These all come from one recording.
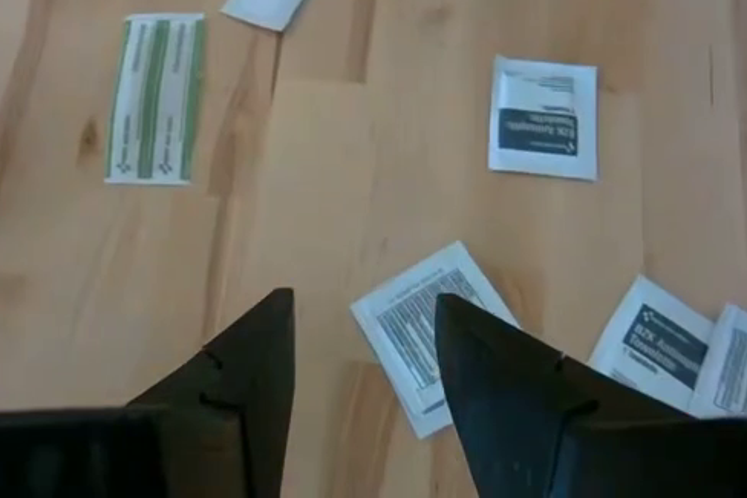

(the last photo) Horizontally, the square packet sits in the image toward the right.
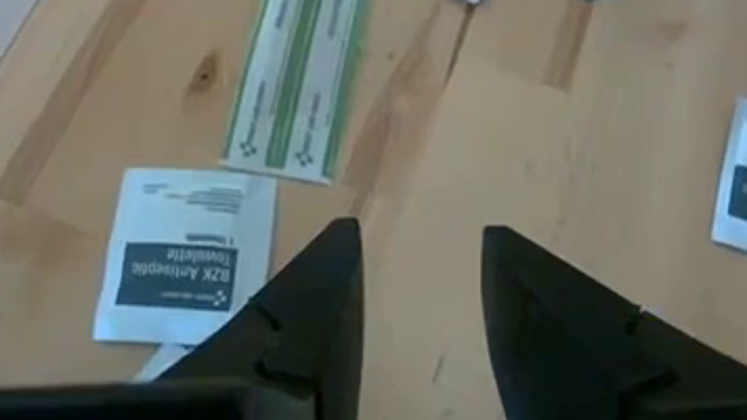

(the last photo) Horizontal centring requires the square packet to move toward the right.
